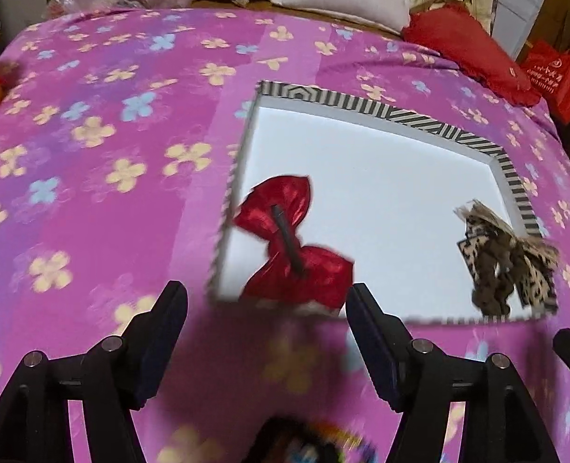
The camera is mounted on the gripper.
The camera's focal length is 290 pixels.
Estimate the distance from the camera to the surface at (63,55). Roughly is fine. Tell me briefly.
It's about 33 centimeters away.
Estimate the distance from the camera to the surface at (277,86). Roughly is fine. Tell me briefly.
It's about 28 centimeters away.
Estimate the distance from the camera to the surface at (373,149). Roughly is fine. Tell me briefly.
It's about 29 centimeters away.
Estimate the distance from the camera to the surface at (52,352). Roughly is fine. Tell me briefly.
It's about 15 centimeters away.
